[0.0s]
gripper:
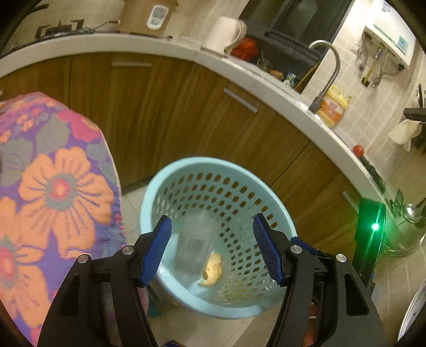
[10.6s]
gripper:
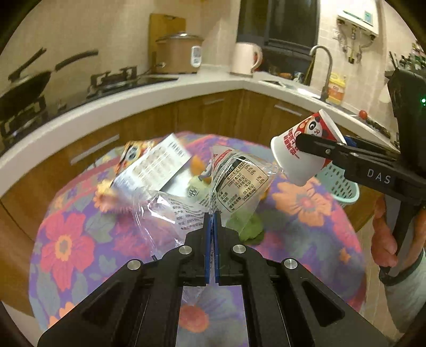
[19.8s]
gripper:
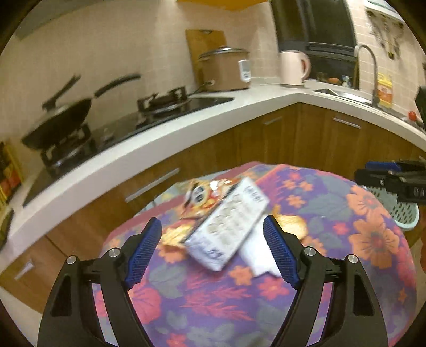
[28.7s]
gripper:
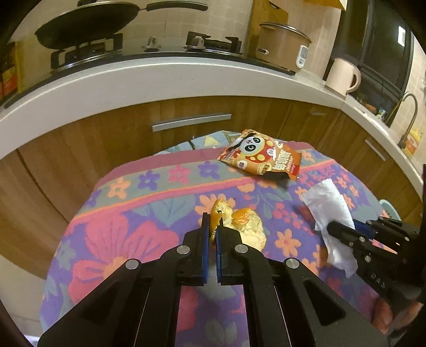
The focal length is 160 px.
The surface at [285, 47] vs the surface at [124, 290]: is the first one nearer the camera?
no

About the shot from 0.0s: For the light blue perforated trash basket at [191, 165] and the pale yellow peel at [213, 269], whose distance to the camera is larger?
pale yellow peel

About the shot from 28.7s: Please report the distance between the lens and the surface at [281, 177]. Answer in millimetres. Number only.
196

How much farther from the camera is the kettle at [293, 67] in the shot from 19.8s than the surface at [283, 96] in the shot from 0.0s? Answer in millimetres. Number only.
330

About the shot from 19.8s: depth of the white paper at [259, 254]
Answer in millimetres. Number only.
194

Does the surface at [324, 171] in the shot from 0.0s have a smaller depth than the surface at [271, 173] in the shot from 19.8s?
no

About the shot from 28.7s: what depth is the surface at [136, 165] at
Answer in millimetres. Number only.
196

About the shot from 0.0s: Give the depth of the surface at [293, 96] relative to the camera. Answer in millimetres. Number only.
821

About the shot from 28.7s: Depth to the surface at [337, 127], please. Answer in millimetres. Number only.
614

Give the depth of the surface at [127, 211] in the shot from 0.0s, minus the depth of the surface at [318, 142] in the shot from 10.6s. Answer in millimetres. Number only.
677

